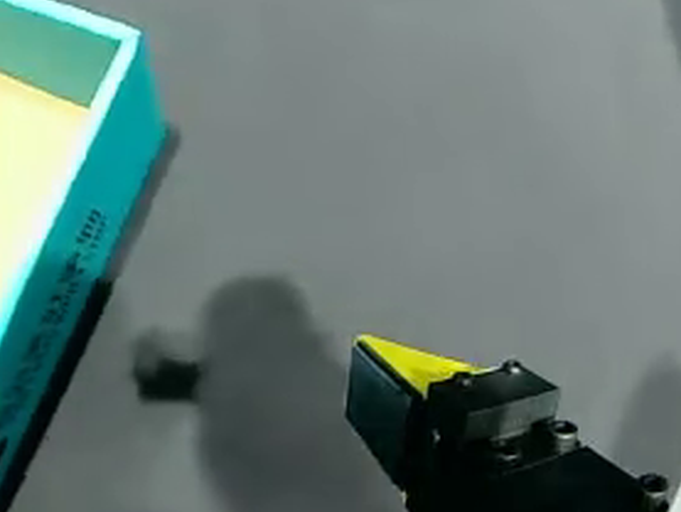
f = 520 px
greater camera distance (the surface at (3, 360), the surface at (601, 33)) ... The surface at (601, 33).
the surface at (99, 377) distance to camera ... 31.9 centimetres.
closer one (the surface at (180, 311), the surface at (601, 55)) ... The surface at (180, 311).
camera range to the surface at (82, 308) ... 31.3 centimetres.
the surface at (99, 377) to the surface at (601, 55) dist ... 51.7 centimetres.
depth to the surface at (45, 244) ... 19.4 centimetres.
